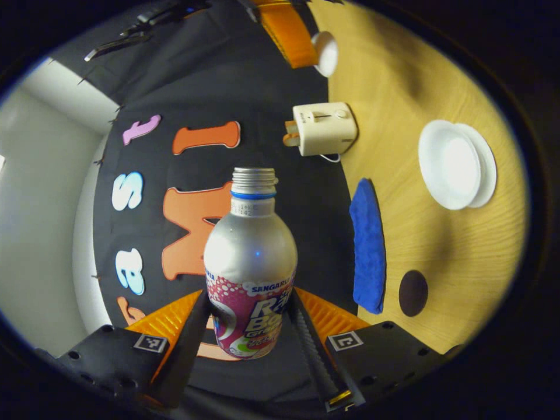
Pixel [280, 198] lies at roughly 588 millimetres from the camera.
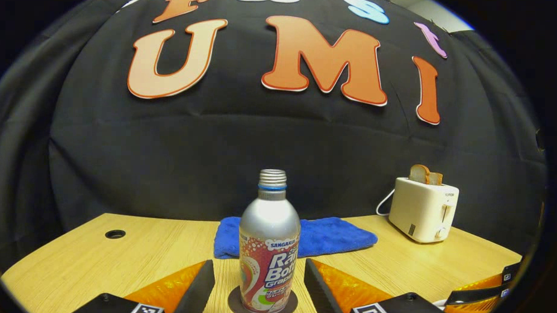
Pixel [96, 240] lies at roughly 228 millimetres from the camera.
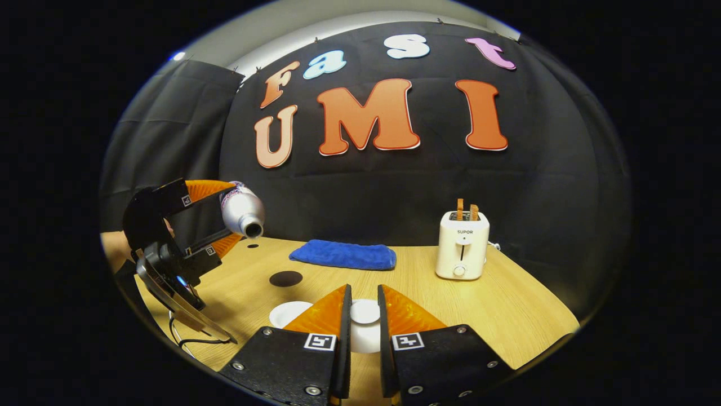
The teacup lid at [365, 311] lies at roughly 108 millimetres from the camera.
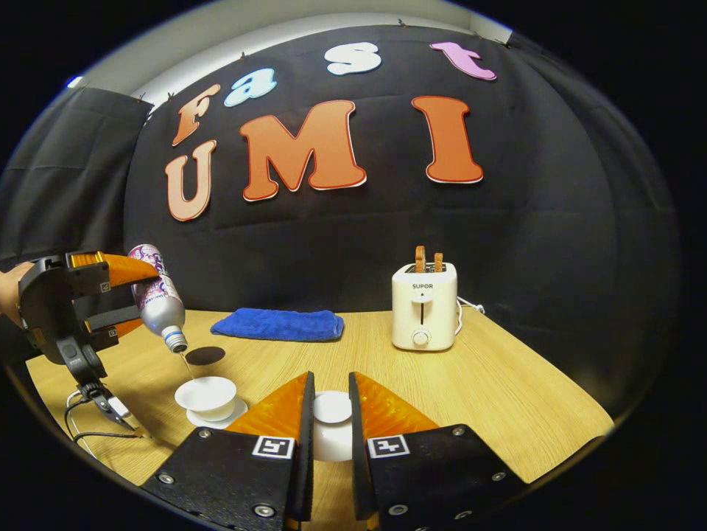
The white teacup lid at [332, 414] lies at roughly 99 millimetres from the camera.
